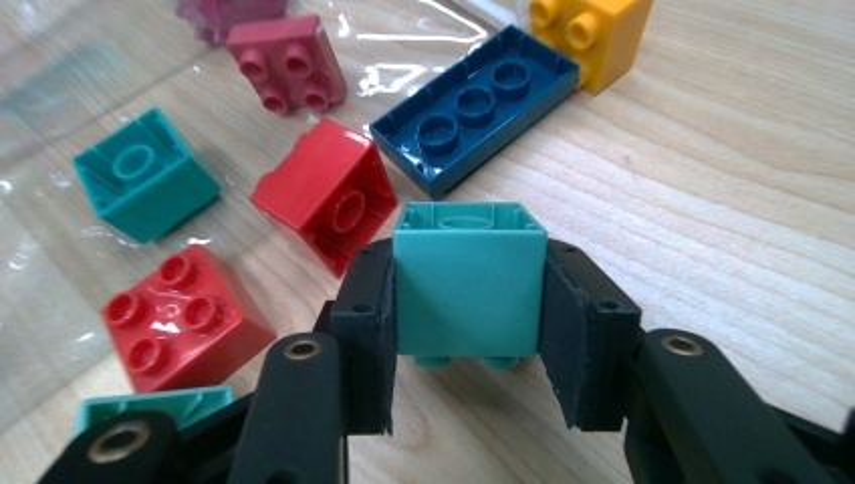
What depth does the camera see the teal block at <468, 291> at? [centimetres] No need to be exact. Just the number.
8
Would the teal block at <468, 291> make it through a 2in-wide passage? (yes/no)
Yes.
